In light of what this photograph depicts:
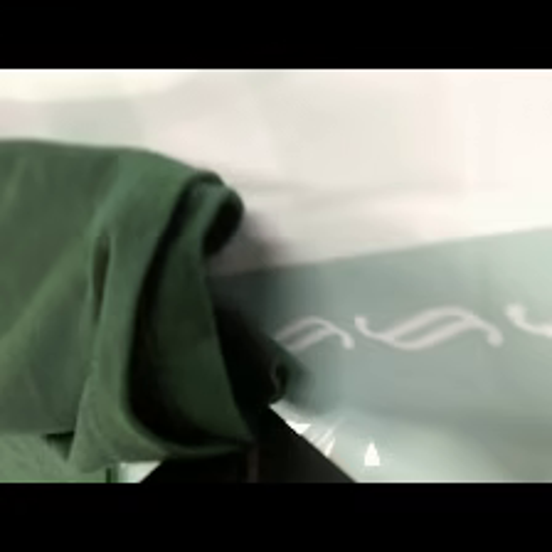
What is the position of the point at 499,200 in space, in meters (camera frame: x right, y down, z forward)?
(0.052, -0.021, 0.113)

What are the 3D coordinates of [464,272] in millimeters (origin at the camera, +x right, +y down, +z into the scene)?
(49, -8, 124)

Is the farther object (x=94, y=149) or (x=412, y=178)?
(x=94, y=149)

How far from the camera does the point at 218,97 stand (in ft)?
0.455

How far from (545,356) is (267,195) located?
7.4 centimetres

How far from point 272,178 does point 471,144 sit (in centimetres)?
4.8

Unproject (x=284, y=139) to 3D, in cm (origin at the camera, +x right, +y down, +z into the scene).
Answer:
(1.1, -3.9, 13.3)

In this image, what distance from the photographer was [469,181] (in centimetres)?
11.4

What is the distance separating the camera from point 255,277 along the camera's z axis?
0.159 m

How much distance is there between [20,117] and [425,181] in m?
0.134

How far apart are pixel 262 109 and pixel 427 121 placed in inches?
1.54

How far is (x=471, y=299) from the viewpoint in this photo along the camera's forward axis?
125 millimetres

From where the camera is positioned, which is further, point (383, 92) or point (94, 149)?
point (94, 149)

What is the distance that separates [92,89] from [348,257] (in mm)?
89

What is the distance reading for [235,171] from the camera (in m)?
0.146

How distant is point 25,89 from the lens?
17.9cm

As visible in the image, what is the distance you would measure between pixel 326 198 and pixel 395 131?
23 millimetres

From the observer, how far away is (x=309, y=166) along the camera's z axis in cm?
13.2

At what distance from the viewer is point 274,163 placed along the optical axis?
0.452 feet

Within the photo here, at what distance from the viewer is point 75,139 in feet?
0.574
